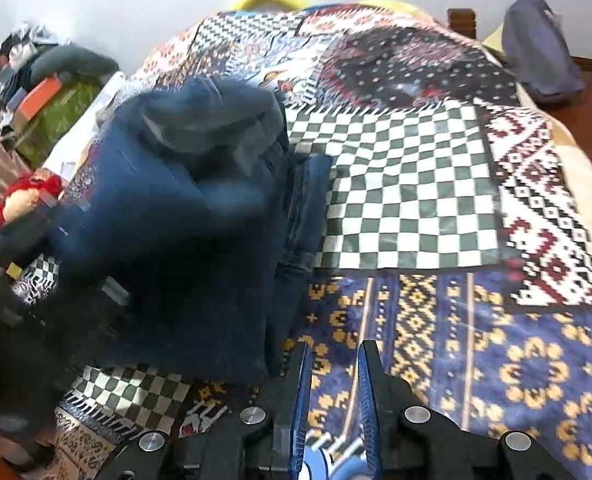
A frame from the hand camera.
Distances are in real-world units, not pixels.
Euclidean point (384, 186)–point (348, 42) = 0.301 m
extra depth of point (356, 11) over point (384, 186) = 0.268 m
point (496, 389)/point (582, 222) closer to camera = point (496, 389)
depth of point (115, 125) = 0.132 m
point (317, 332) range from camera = 0.236 m
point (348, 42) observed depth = 0.433 m
